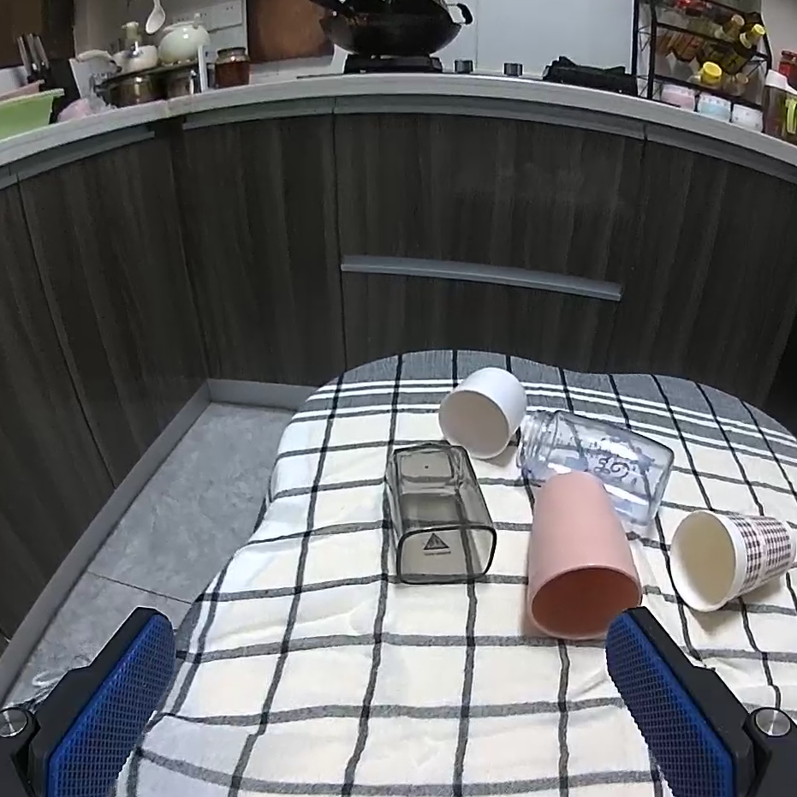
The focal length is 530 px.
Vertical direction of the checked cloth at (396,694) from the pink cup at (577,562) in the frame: down
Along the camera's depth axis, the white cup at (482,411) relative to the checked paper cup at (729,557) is farther.
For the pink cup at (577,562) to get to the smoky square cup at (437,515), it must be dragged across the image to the left.
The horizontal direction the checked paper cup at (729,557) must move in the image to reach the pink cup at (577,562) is left.
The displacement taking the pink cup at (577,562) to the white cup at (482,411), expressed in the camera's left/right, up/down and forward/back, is 0.03 meters to the left, 0.10 meters up and 0.15 meters forward.
